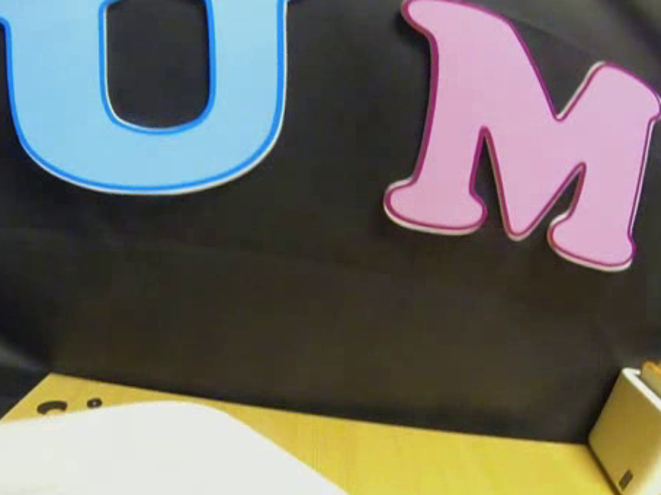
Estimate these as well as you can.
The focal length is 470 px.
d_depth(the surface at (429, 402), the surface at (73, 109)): 9 inches
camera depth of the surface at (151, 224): 19 inches
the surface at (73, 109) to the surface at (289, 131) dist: 9 inches
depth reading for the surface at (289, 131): 18 inches
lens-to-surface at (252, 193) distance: 19 inches
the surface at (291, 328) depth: 22 inches
